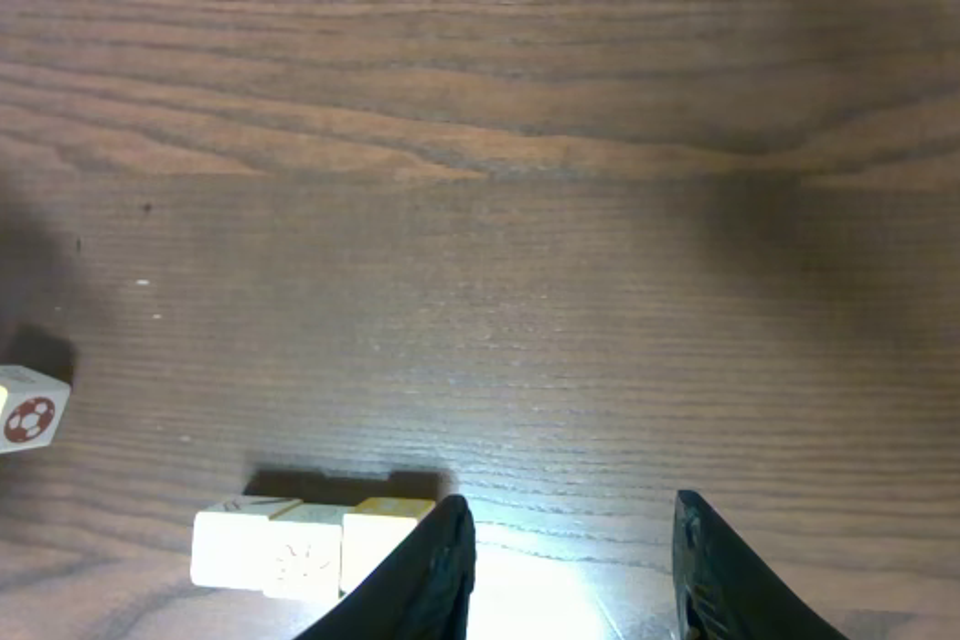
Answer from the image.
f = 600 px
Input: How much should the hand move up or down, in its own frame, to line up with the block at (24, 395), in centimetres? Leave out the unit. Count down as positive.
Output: 6.1
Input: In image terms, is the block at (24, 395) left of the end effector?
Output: Yes.
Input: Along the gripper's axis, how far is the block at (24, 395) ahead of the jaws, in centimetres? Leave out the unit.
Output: 14.3
